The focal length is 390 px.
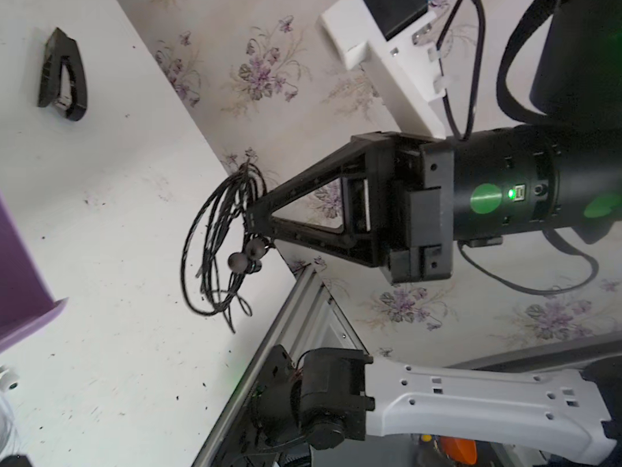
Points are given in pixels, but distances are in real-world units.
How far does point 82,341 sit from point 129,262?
10.5 cm

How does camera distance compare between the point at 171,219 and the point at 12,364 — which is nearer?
the point at 12,364

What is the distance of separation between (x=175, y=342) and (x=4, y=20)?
0.398 meters

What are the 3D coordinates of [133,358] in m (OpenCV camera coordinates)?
(-0.183, 0.120, 0.365)

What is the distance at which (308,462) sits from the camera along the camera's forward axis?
47.7cm

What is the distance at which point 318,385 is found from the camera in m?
0.410

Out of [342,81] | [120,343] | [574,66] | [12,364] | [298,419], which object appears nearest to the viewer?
[574,66]

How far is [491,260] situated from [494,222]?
49.7cm

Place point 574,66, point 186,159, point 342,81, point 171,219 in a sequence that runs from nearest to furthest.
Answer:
point 574,66
point 171,219
point 186,159
point 342,81

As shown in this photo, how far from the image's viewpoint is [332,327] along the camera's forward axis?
2.414 ft

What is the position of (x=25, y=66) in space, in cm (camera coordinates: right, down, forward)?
(-32.4, -18.0, 38.7)

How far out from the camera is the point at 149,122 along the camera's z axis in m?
0.529

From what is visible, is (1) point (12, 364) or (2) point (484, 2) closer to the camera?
(1) point (12, 364)

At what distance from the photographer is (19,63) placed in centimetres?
38.1

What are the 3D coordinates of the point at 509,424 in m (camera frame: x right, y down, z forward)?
(0.172, 0.163, 0.397)

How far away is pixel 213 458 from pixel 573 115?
0.408 meters

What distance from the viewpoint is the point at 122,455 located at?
318 millimetres

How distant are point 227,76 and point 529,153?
556 mm

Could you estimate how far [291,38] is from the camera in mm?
632

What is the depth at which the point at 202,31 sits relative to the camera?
25.73 inches

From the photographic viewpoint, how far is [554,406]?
1.301 feet

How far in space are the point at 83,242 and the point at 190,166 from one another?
0.770 ft

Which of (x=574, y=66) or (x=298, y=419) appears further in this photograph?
(x=298, y=419)
